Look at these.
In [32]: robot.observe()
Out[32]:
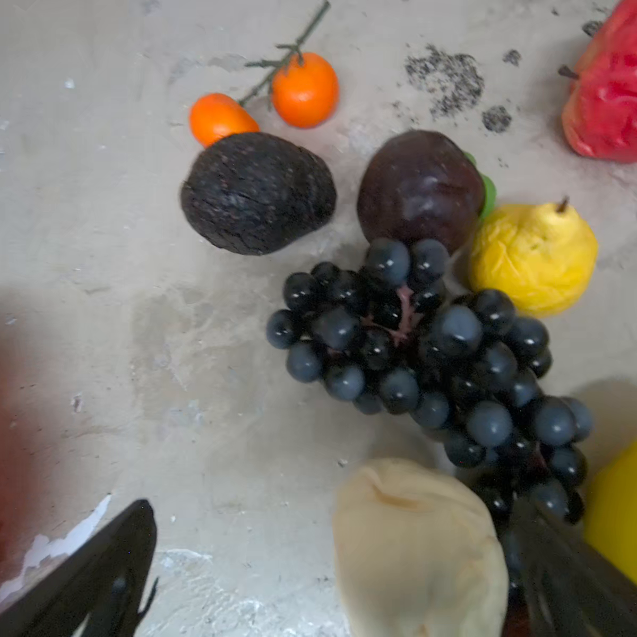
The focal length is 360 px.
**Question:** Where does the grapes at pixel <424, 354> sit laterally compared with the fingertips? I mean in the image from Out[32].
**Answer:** 40 millimeters right.

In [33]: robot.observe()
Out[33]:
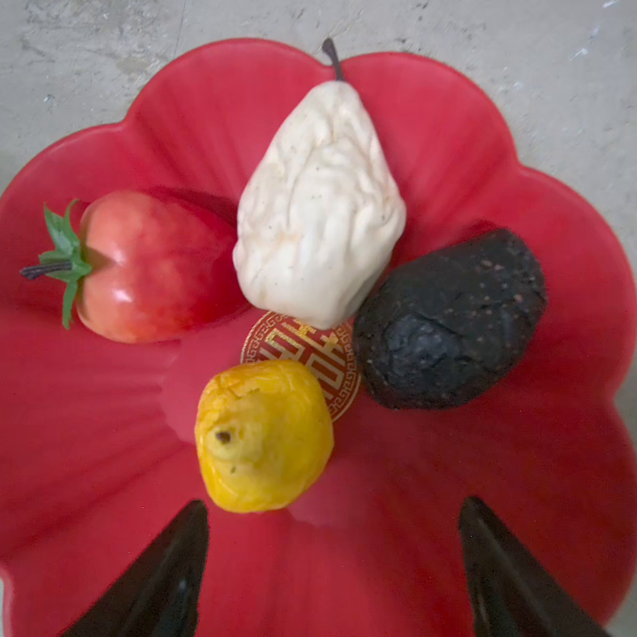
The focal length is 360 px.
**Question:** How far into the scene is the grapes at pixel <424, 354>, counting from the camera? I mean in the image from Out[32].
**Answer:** 149 millimeters.

